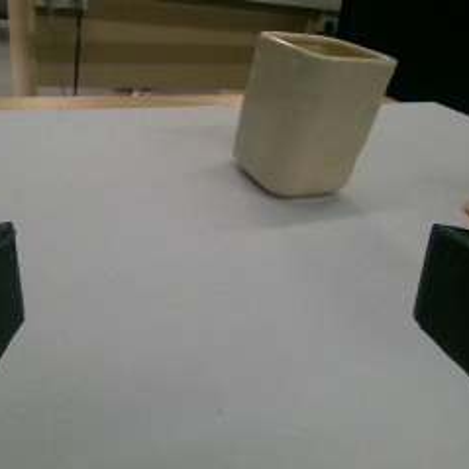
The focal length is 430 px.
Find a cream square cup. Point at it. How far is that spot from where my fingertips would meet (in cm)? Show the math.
Where the fingertips would meet: pixel (211, 263), depth ≈ 11.4 cm
Cream square cup: pixel (316, 81), depth ≈ 28.0 cm
Forward = object depth - fingertip depth = 28.0 - 11.4 = 16.6 cm
Right of the fingertips ≈ 8.4 cm
Down from the fingertips ≈ -10.9 cm
Distance = √(forward² + right² + down²) = √(16.6² + 8.4² + (-10.9)²) = 21.6 cm
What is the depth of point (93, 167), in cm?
34.0
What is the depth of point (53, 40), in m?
1.481
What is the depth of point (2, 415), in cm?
16.5
